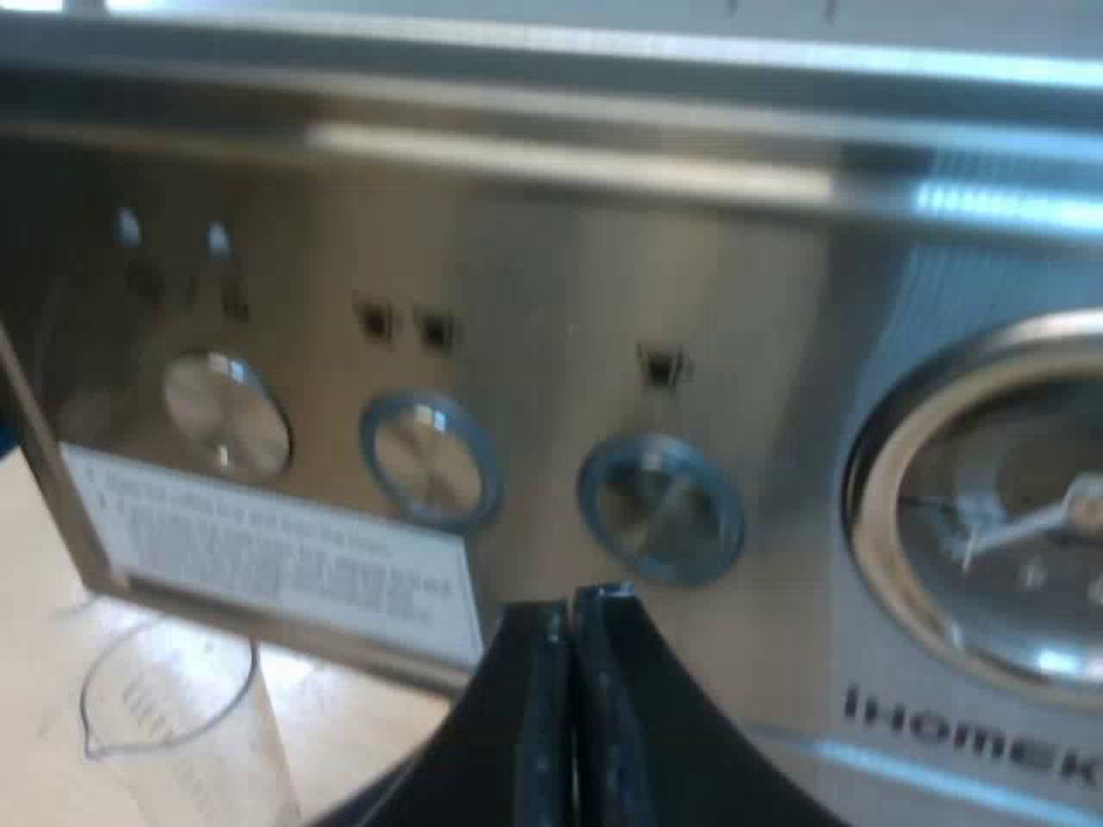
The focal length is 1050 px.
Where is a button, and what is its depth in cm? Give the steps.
Pixel: (219, 404)
Endpoints: (174, 359), (282, 468)
Apparent size = sqrt((282 - 174)^2 + (468 - 359)^2) = 153 px
Real size ≈ 2.0 cm
Depth = focal length * real size / apparent size = 1050 * 2.0 / 153 = 13.7 cm
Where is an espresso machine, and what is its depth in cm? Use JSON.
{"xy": [614, 360], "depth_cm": 11.5}
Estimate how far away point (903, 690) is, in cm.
12.6
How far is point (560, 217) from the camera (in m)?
0.108
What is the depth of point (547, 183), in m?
0.106
